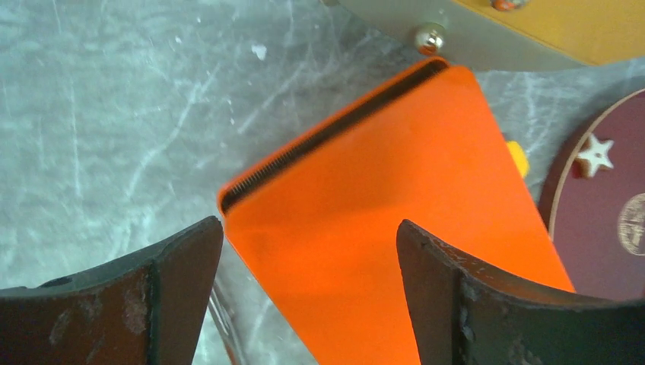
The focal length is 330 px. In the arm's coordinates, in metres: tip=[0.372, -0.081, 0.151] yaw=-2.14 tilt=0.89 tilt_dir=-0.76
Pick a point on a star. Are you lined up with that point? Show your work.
Star: at (592, 157)
Spot straight below the gripper: (290, 210)
Gap right in the image ~ 0.315 m
Gap up in the image ~ 0.045 m
Image right, in the arm's axes = (cos(yaw), sin(yaw)) = (cos(-2.14), sin(-2.14)) = (-0.539, -0.842)
Image up, in the arm's axes = (-sin(yaw), cos(yaw)) = (0.842, -0.539)
Move = gap right * image right + gap up * image up = 0.315 * (-0.539, -0.842) + 0.045 * (0.842, -0.539) = (-0.132, -0.289) m
New position = tip + move = (0.372, -0.081) + (-0.132, -0.289) = (0.240, -0.370) m
Distance to move = sqrt((-0.132)**2 + (-0.289)**2) = 0.318 m
Lined up (within 0.02 m)? 0.318 >= 0.02, so no
